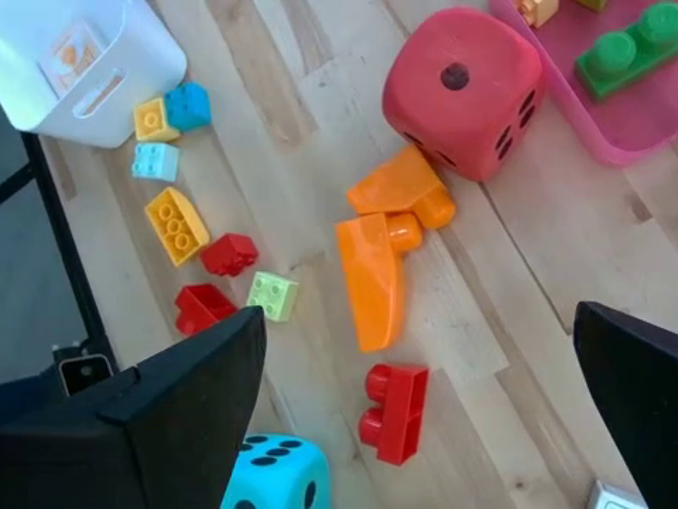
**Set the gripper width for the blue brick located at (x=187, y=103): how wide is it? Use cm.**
roughly 3.5 cm

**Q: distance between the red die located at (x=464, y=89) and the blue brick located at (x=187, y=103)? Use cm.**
roughly 25.8 cm

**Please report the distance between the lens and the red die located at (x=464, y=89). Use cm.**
roughly 26.9 cm

